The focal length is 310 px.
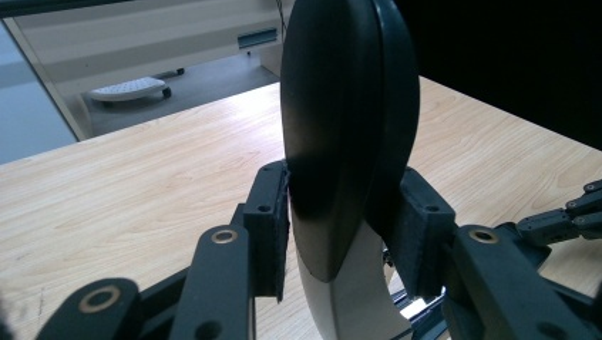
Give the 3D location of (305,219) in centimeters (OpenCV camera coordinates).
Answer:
(0.1, 1.6, 9.9)

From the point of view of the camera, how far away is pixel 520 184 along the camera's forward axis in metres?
0.372

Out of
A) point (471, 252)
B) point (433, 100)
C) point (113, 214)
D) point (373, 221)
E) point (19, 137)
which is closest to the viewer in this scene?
point (471, 252)

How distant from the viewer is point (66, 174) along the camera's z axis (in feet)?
1.360

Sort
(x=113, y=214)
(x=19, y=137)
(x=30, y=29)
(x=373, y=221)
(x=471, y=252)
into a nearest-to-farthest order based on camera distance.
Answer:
(x=471, y=252)
(x=373, y=221)
(x=113, y=214)
(x=30, y=29)
(x=19, y=137)

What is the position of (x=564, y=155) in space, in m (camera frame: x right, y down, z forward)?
(0.354, -0.019, 0.411)

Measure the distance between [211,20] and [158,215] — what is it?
50.07 inches

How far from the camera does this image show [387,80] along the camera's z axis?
0.069 metres

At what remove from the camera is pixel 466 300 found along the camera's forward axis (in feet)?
0.216

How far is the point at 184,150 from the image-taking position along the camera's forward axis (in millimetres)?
447

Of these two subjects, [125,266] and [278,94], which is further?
[278,94]

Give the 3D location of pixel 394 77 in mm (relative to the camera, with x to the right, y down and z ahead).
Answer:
(21, -21, 70)

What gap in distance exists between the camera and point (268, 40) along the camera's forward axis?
156.1cm

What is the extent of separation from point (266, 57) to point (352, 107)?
211.6 cm

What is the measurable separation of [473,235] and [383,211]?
0.023m

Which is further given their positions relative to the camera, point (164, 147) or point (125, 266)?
point (164, 147)

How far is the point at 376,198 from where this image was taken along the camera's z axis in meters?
0.081

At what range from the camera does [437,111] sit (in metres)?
0.509

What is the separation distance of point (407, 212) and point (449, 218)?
0.011m

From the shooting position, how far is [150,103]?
1770 millimetres

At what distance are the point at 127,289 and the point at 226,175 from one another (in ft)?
1.147

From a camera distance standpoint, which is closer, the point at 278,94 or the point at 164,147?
the point at 164,147

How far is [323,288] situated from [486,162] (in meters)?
0.392
